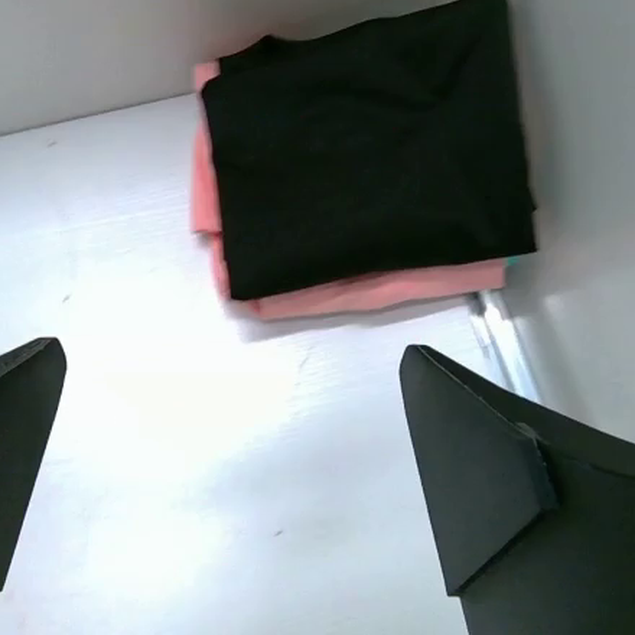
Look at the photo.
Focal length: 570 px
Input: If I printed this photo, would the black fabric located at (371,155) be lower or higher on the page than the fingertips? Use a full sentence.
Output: In the photo, the black fabric located at (371,155) appears higher than the fingertips.
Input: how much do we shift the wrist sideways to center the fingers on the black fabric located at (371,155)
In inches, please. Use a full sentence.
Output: I need to move sideways to line up with the black fabric located at (371,155), and the move is 3.3 inches to the right.
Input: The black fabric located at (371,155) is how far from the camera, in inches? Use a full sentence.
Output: The distance from the camera to the black fabric located at (371,155) is 15.1 inches.
